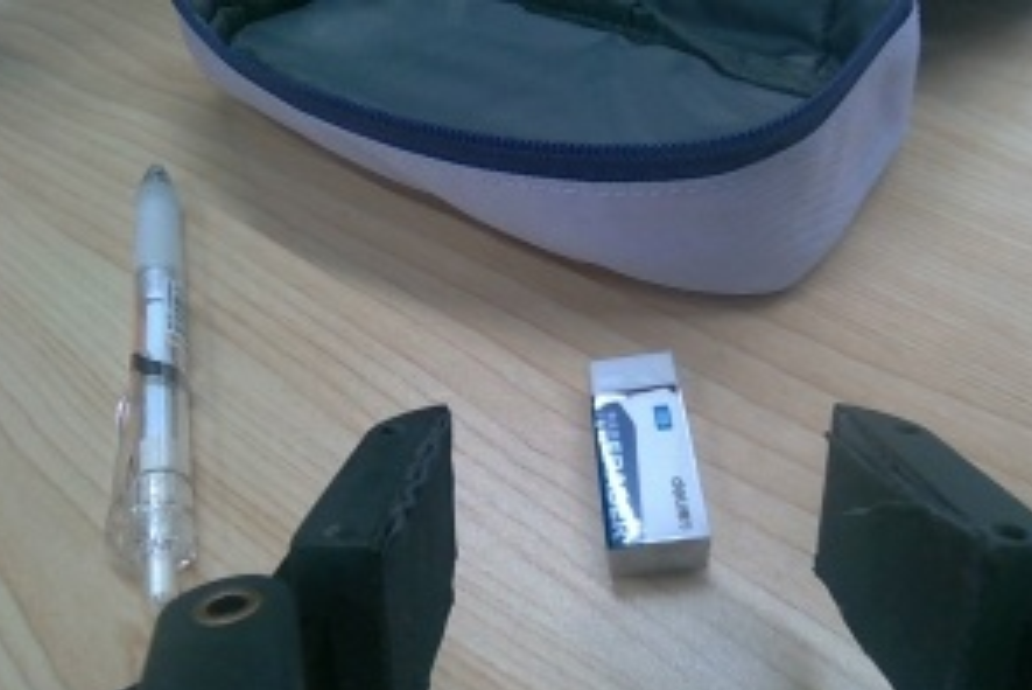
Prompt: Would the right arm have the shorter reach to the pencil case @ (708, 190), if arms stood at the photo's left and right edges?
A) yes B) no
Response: A

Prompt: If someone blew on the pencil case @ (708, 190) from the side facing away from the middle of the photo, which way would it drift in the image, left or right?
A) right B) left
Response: B

